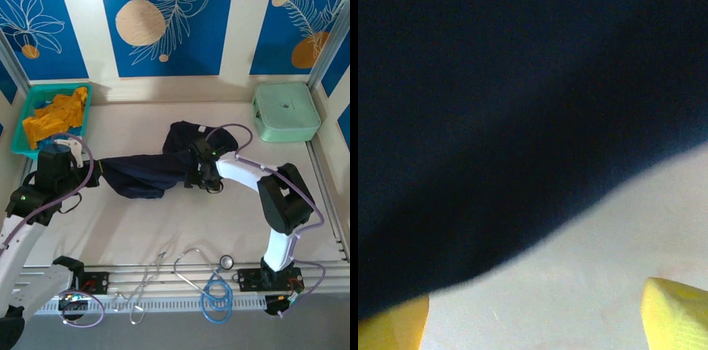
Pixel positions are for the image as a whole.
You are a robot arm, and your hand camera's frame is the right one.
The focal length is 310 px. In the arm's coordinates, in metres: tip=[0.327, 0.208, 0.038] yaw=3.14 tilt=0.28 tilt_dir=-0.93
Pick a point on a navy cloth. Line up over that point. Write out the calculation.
Navy cloth: pixel (477, 111)
Spot straight below the gripper: (545, 256)
Gap right in the image ≈ -0.024 m
Gap up in the image ≈ 0.053 m
Image right, in the arm's axes = (cos(yaw), sin(yaw)) = (cos(3.14), sin(3.14)) = (-1.000, 0.002)
Image up, in the arm's axes = (-sin(yaw), cos(yaw)) = (-0.002, -1.000)
Move = gap right × image right + gap up × image up = -0.024 × (-1.000, 0.002) + 0.053 × (-0.002, -1.000) = (0.024, -0.053) m
Goal = tip + move = (0.327, 0.208) + (0.024, -0.053) = (0.351, 0.155) m
Length of the move = √(0.024² + (-0.053)²) = 0.058 m
Lined up before moving (within 0.02 m)? 0.058 ≥ 0.02, so no
